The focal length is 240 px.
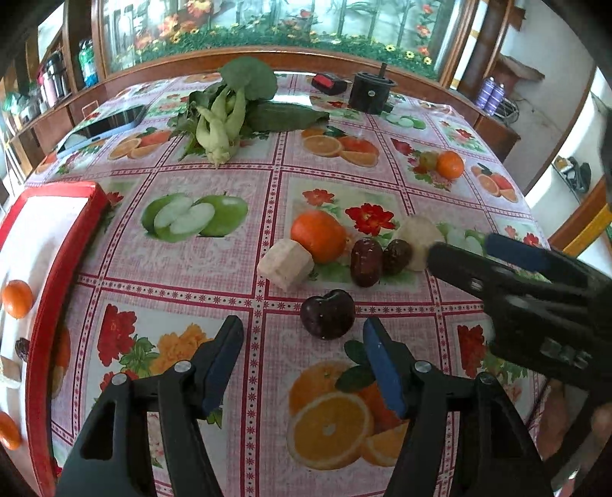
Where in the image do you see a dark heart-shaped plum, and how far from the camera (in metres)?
(327,314), 0.114 metres

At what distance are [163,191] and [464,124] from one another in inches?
20.65

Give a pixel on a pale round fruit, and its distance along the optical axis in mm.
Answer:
(419, 241), 137 mm

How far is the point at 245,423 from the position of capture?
0.319ft

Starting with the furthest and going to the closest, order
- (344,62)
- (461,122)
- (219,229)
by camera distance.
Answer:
(344,62) → (461,122) → (219,229)

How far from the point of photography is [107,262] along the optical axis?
13.0cm

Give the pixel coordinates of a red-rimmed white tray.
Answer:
(65, 268)

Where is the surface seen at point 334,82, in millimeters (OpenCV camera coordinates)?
(50, -291, 308)

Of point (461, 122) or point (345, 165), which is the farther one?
point (461, 122)

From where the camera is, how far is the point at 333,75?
0.318 m

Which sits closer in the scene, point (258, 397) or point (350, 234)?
point (258, 397)

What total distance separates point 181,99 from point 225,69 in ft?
0.444

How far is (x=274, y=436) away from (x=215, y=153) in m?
0.204

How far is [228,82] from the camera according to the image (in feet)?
0.670

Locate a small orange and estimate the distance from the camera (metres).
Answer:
(450,164), 0.219 metres

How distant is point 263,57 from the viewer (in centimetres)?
74.3

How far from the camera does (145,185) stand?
174 millimetres

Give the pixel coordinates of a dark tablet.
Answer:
(111, 122)

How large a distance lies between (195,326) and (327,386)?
3.16 inches

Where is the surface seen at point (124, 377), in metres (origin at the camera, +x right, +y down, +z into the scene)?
(-0.066, 0.044, 0.060)

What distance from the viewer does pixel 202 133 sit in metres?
0.177

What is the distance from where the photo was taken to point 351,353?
0.408 ft
